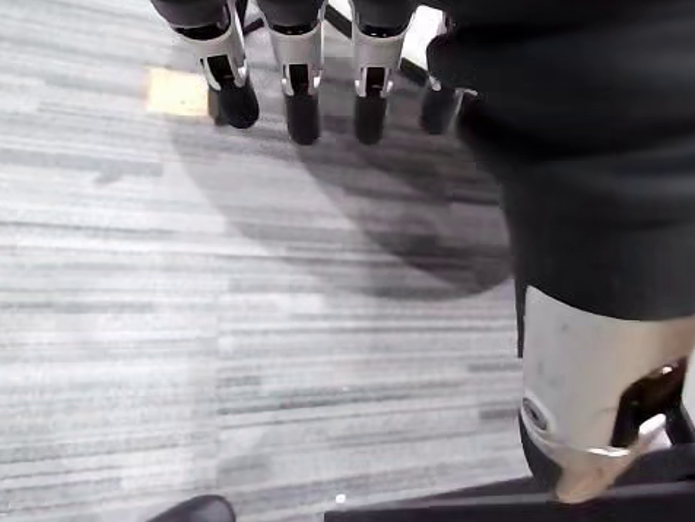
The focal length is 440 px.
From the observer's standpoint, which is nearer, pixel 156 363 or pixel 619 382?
pixel 619 382

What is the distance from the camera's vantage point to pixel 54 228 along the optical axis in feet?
2.00

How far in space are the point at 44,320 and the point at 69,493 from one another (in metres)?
0.20

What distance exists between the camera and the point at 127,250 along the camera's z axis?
0.63 meters

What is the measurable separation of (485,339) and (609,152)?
0.74 m

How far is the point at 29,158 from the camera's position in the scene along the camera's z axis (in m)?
0.65

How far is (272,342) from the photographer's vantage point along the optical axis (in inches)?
24.74

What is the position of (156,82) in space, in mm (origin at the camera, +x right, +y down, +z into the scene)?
(-350, -327, 804)

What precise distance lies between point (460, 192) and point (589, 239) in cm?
91.4

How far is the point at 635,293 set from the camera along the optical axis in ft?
0.22

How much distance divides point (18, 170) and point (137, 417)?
39.8cm

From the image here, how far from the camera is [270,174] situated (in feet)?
2.56

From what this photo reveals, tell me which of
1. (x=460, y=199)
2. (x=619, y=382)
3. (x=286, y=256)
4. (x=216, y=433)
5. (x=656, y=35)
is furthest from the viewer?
(x=460, y=199)

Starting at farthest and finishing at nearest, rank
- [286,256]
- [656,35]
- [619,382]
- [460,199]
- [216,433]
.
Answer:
[460,199] → [286,256] → [216,433] → [619,382] → [656,35]

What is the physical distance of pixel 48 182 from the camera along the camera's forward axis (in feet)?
2.09

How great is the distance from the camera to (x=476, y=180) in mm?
988

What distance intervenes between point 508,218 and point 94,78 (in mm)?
886

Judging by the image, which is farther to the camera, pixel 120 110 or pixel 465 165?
pixel 465 165

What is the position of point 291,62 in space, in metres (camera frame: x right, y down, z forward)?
(-0.020, -0.070, 0.154)

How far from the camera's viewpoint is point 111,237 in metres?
0.63

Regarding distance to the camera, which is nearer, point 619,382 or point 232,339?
point 619,382

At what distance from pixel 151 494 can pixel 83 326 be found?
219mm

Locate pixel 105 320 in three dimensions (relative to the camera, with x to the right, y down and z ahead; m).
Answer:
(-0.311, 0.077, 0.574)
